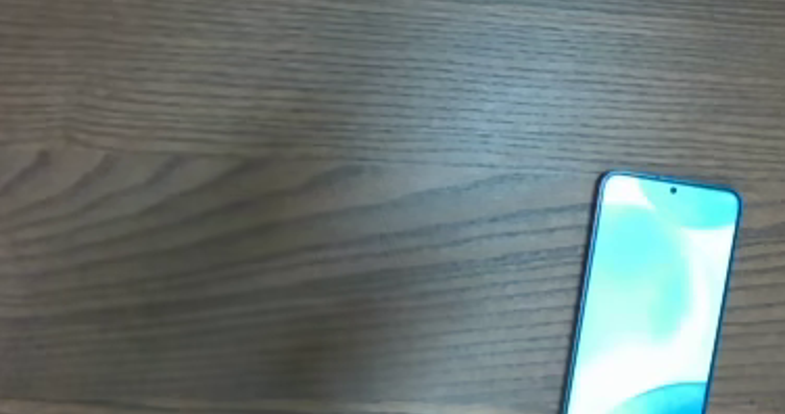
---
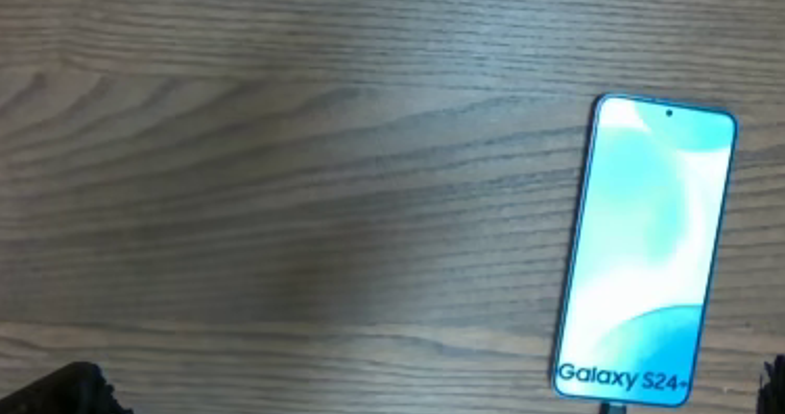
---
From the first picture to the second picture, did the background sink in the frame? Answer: No
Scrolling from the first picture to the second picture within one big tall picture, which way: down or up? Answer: Down
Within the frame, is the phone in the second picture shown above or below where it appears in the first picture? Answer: Above
